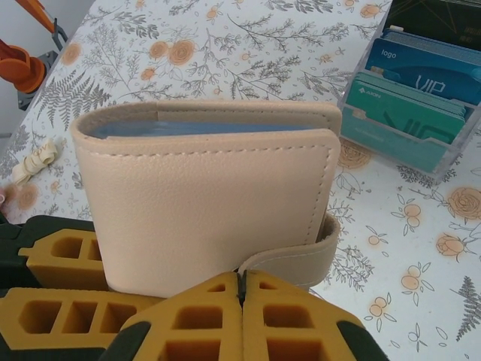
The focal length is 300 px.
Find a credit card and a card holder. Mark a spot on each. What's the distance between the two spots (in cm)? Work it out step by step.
Credit card: pixel (433, 73), depth ≈ 23.1 cm
Card holder: pixel (191, 208), depth ≈ 8.1 cm
Difference across the image ≈ 18.8 cm
Depth difference = 23.1 - 8.1 = 15.0 cm
Distance = √(difference across the image² + depth difference²) = √(18.8² + 15.0²) = 24.1 cm
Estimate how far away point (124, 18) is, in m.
0.46
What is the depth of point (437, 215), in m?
0.25
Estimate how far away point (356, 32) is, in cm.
32.1
